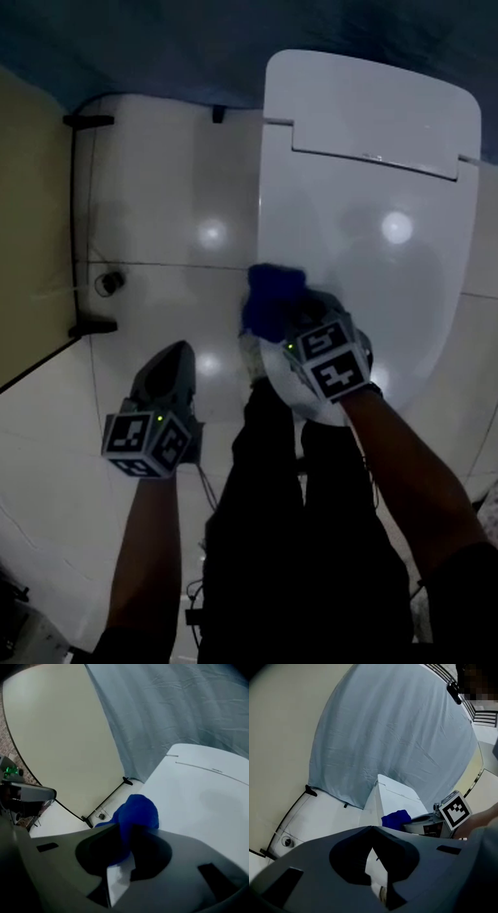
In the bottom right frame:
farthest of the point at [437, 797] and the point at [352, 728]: point at [437, 797]
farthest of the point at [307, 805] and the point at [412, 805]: point at [307, 805]
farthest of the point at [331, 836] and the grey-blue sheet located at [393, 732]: grey-blue sheet located at [393, 732]
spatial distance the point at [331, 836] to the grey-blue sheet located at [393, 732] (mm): 690
